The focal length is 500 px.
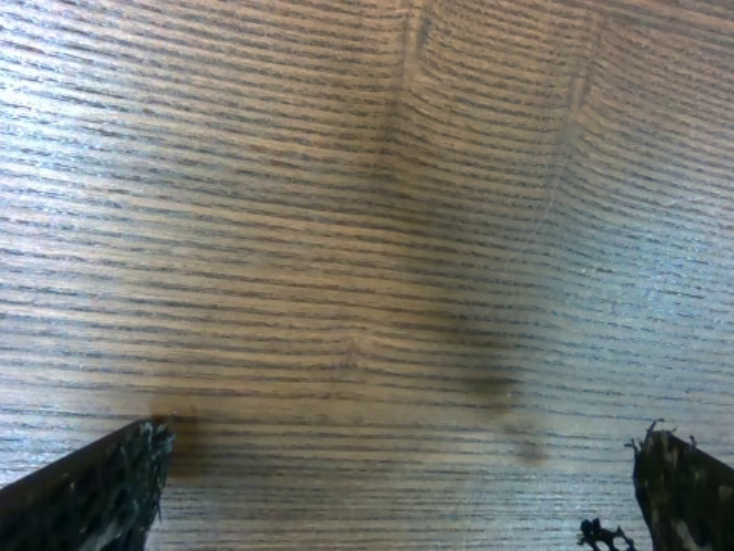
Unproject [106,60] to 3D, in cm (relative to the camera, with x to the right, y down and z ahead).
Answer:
(-4.3, -3.6, 8.6)

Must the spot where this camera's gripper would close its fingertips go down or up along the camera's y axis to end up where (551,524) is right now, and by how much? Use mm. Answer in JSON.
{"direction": "down", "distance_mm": 29}

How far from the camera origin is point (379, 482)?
0.364ft

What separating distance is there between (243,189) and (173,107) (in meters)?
0.02

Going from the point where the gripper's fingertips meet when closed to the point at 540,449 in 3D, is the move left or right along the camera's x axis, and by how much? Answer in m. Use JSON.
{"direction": "right", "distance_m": 0.035}

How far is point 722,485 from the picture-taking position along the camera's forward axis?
6.8cm

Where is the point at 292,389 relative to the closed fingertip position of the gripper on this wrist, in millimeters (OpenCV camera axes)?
(-22, -11, 8)

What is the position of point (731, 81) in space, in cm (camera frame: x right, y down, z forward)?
(8.1, -4.3, 10.3)

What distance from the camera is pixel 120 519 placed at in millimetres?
87

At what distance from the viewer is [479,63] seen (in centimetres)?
9.5

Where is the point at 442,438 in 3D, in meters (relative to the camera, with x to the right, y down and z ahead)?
(0.017, 0.037, 0.111)

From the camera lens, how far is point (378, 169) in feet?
0.32

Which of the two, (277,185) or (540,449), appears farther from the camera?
(540,449)

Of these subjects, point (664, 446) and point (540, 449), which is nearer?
point (664, 446)

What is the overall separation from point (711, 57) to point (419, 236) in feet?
0.25

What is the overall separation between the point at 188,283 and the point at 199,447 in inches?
1.34

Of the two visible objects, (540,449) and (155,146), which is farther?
(540,449)

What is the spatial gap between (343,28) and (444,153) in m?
0.03

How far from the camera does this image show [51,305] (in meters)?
0.09

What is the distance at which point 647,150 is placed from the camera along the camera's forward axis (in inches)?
4.09

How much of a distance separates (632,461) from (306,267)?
0.10m

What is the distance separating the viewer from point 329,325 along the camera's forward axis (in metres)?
0.10

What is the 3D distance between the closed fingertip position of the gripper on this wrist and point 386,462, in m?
0.02

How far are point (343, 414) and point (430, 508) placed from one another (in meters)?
0.03

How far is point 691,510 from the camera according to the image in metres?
0.07
